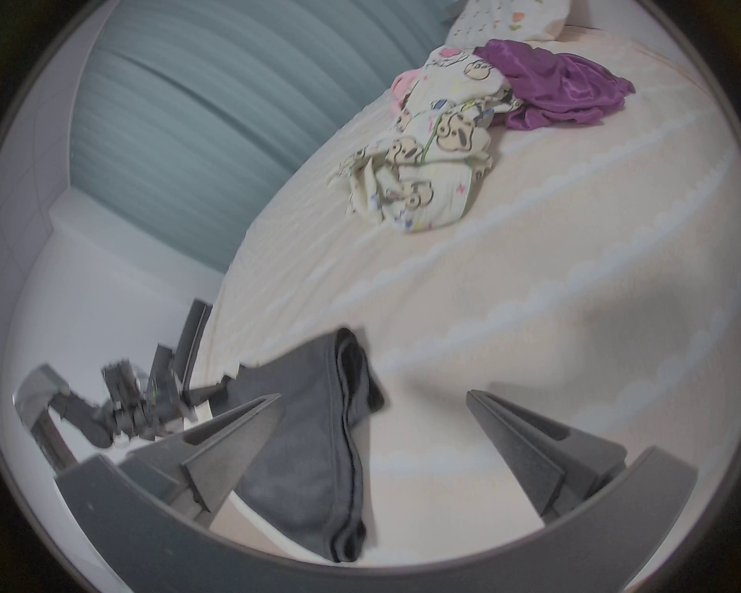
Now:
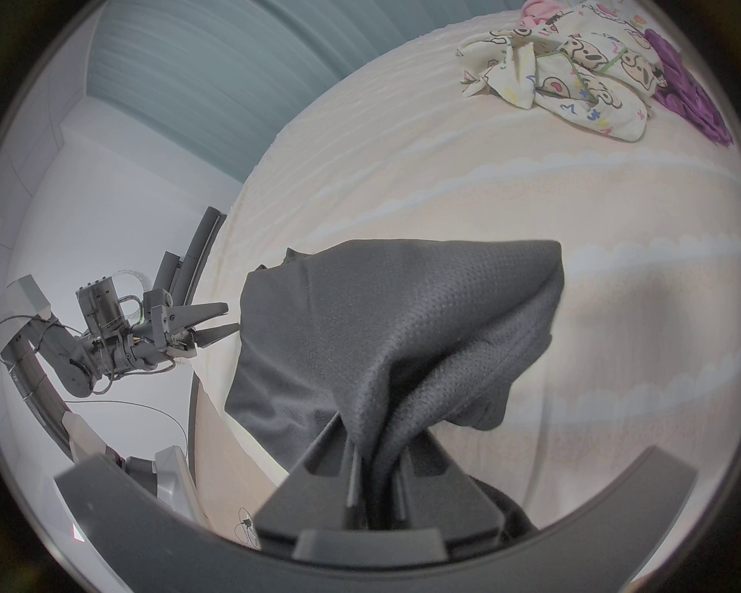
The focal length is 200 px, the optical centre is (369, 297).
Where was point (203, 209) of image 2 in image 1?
[189, 301]
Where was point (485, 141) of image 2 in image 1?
[347, 265]
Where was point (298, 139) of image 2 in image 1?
[258, 244]
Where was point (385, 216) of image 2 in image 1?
[296, 334]
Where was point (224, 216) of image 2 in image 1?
[209, 308]
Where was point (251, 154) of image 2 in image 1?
[227, 247]
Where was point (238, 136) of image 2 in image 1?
[213, 232]
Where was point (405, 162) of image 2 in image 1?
[307, 288]
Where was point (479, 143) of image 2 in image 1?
[344, 268]
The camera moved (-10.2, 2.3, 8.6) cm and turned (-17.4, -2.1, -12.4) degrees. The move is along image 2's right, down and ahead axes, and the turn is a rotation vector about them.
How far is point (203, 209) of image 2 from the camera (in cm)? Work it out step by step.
Match in image 1: (189, 301)
Lens distortion: too large to triangulate
Estimated depth ≈ 169.0 cm
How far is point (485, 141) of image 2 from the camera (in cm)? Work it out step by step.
Match in image 1: (347, 265)
Lens distortion: too large to triangulate
Estimated depth ≈ 13.0 cm
